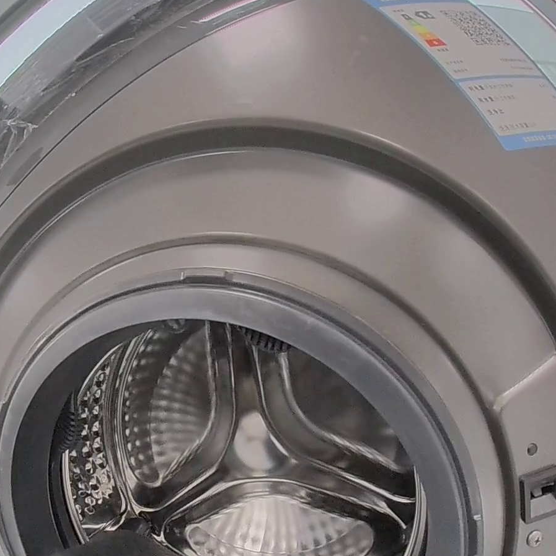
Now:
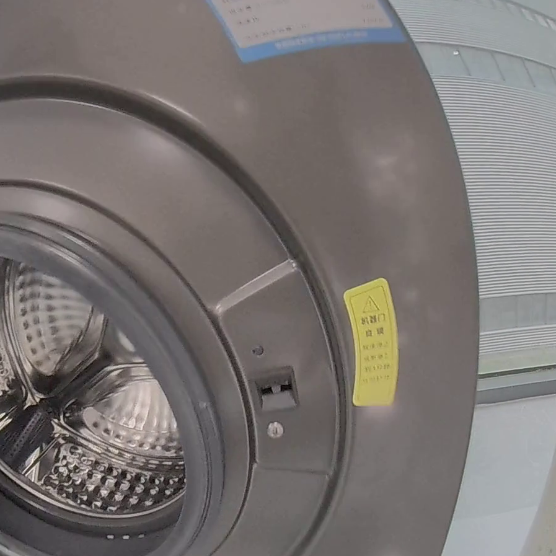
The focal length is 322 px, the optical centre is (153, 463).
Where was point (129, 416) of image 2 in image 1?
[244, 538]
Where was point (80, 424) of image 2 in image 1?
[184, 543]
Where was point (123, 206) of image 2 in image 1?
[398, 279]
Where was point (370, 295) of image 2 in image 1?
out of view
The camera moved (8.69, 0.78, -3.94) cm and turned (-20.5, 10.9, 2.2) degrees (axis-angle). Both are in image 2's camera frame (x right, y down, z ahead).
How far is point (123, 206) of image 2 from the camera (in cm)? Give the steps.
Match in image 1: (398, 279)
Lens distortion: too large to triangulate
Depth by eye ≈ 11.8 cm
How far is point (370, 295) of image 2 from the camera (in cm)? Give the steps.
Match in image 1: out of view, so can't triangulate
Depth by eye ≈ 10.2 cm
